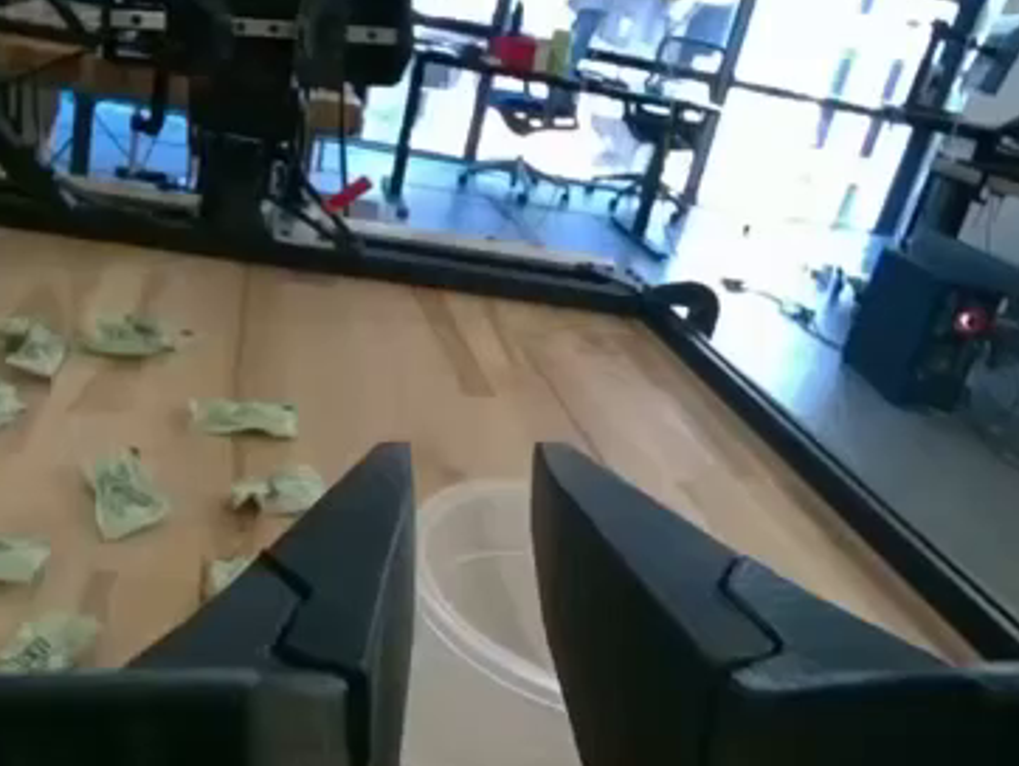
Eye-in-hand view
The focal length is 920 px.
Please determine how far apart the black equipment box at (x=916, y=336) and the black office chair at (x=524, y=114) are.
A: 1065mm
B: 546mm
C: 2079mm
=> C: 2079mm
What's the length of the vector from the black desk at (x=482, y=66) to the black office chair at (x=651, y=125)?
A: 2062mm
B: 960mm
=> B: 960mm
